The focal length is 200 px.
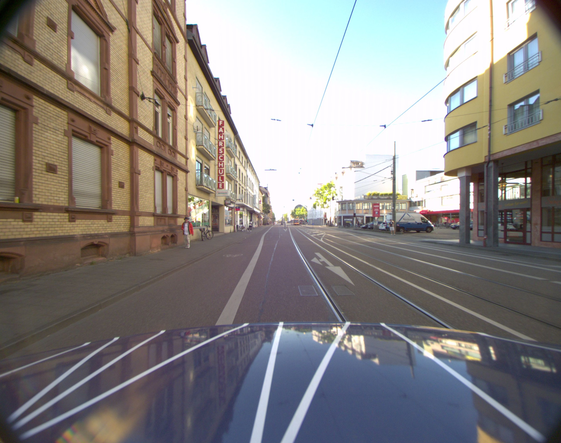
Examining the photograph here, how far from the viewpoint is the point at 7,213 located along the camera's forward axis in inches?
167

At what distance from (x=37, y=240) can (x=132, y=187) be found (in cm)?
346

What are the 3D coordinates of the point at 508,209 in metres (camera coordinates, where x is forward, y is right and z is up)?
(12.72, 14.68, 0.91)

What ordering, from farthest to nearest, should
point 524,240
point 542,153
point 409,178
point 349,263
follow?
point 409,178
point 524,240
point 542,153
point 349,263

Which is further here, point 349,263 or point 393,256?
point 393,256

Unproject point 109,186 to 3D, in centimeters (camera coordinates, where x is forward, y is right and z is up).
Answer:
(691, -604, 129)

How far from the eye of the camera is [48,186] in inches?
199

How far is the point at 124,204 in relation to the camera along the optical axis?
7615 millimetres

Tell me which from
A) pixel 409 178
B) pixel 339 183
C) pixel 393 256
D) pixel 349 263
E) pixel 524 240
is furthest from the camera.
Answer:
pixel 339 183

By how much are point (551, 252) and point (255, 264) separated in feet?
46.7

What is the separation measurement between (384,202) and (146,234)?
159 feet

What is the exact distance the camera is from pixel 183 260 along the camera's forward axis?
816 centimetres

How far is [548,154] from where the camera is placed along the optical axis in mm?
10471

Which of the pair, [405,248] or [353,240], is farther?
[353,240]

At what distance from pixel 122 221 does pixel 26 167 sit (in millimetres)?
3157

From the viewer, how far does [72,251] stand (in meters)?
5.57

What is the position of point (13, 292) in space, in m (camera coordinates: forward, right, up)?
(4.16, -5.67, -1.46)

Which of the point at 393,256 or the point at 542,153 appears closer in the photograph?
the point at 393,256

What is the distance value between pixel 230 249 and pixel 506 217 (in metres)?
18.1

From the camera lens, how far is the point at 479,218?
14768 millimetres

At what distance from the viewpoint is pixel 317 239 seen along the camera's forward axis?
17.4 m

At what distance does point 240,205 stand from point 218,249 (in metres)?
18.5

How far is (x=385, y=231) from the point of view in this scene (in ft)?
84.8
